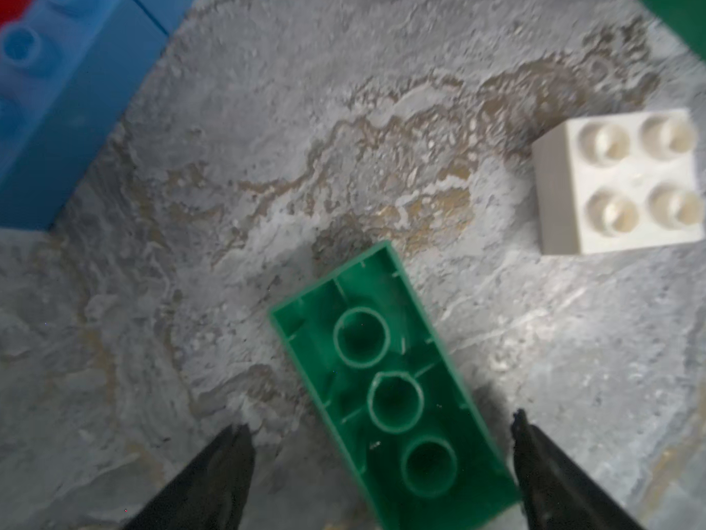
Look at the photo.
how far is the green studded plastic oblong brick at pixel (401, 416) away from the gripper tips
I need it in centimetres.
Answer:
roughly 1.5 centimeters
